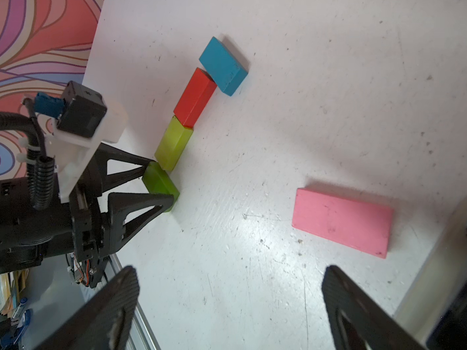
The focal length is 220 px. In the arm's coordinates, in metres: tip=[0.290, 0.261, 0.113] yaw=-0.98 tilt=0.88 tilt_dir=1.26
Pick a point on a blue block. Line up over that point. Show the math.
Blue block: pixel (223, 66)
Going straight down, the gripper lands at: (313, 241)
Error right in the image: about -0.080 m
Error up in the image: about 0.157 m
Image right, in the arm's axes = (cos(yaw), sin(yaw)) = (cos(-0.98), sin(-0.98)) = (0.557, -0.830)
Image up, in the arm's axes = (-sin(yaw), cos(yaw)) = (0.830, 0.557)
Move = error right * image right + error up * image up = -0.080 * (0.557, -0.830) + 0.157 * (0.830, 0.557) = (0.086, 0.154) m
Goal = tip + move = (0.290, 0.261) + (0.086, 0.154) = (0.376, 0.415) m
Length of the move = sqrt(0.086^2 + 0.154^2) = 0.176 m
Lined up before moving (within 0.02 m)? 0.176 >= 0.02, so no
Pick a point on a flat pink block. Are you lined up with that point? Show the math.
Flat pink block: pixel (342, 226)
Going straight down, the gripper lands at: (313, 241)
Error right in the image: about 0.025 m
Error up in the image: about 0.014 m
Image right, in the arm's axes = (cos(yaw), sin(yaw)) = (cos(-0.98), sin(-0.98)) = (0.557, -0.830)
Image up, in the arm's axes = (-sin(yaw), cos(yaw)) = (0.830, 0.557)
Move = error right * image right + error up * image up = 0.025 * (0.557, -0.830) + 0.014 * (0.830, 0.557) = (0.026, -0.013) m
Goal = tip + move = (0.290, 0.261) + (0.026, -0.013) = (0.316, 0.248) m
Length of the move = sqrt(0.026^2 + (-0.013)^2) = 0.029 m
Lined up (within 0.02 m)? 0.029 >= 0.02, so no
